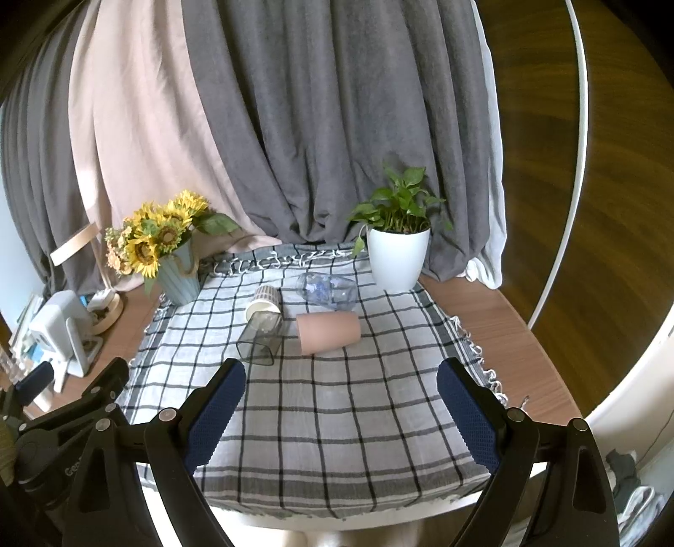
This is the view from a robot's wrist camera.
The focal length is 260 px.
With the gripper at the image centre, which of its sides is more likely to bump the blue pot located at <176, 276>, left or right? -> Left.
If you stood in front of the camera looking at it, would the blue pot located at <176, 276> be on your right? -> Yes.
